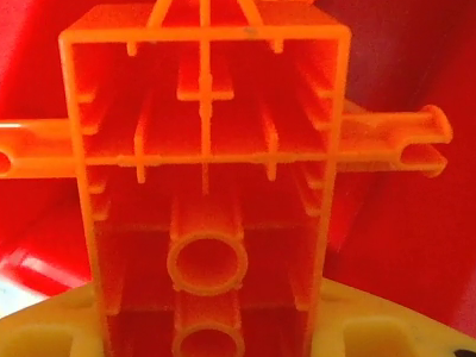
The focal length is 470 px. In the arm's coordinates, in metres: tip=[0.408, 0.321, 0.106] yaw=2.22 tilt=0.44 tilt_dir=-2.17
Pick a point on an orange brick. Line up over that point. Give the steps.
Orange brick: at (205, 198)
Where the gripper would land: (205, 301)
Offset right in the picture ≈ 0.003 m
Offset up in the picture ≈ 0.025 m
Picture right, in the arm's axes = (cos(yaw), sin(yaw)) = (cos(2.22), sin(2.22)) = (-0.605, 0.797)
Picture up, in the arm's axes = (-sin(yaw), cos(yaw)) = (-0.797, -0.605)
Move = offset right · picture right + offset up · picture up = 0.003 · (-0.605, 0.797) + 0.025 · (-0.797, -0.605) = (-0.022, -0.013) m
Target = tip + move = (0.408, 0.321) + (-0.022, -0.013) = (0.386, 0.308) m
Length of the move = √((-0.022)² + (-0.013)²) = 0.026 m
Lined up before the move (within 0.02 m)? 0.026 ≥ 0.02, so no
